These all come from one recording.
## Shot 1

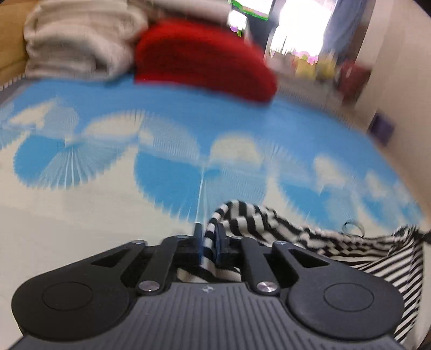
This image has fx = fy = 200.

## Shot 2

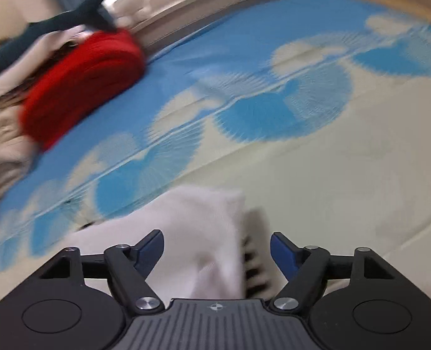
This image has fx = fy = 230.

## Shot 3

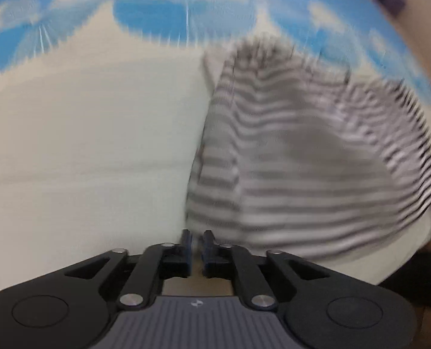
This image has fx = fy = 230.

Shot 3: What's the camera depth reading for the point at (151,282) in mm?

67

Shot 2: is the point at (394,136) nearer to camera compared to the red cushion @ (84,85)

Yes

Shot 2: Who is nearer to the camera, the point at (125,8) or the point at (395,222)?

point at (395,222)

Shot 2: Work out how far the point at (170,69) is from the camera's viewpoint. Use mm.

714

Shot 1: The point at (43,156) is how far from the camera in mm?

274

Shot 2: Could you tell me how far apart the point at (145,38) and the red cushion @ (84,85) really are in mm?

559

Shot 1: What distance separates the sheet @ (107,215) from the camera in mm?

244

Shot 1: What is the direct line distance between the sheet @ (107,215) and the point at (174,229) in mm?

95

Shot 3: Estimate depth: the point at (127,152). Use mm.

202

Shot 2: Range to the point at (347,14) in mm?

511

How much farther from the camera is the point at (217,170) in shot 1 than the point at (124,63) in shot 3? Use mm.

147

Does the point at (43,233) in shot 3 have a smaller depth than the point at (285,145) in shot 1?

Yes

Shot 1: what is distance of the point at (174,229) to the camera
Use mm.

260

